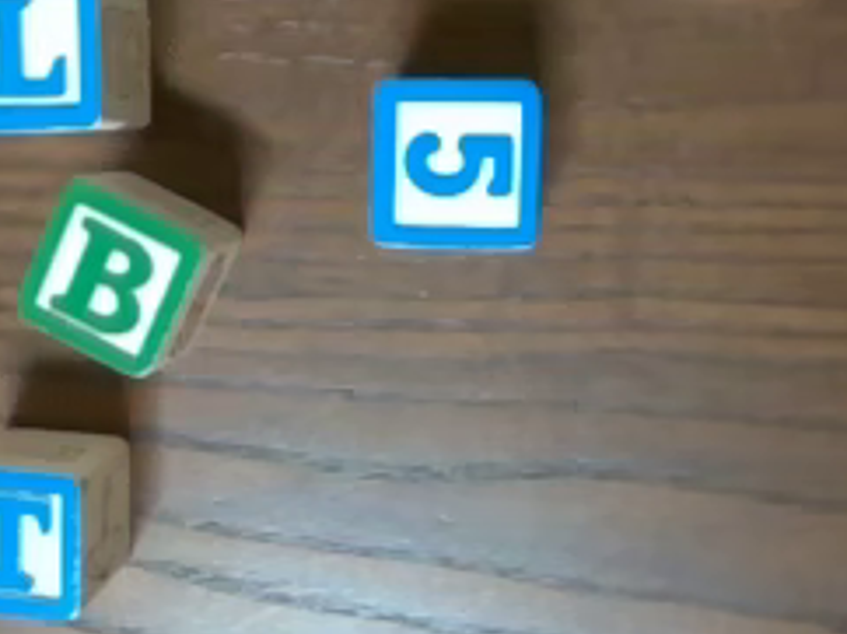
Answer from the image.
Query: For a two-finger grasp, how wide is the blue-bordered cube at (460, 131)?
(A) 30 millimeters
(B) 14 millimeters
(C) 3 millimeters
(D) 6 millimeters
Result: A
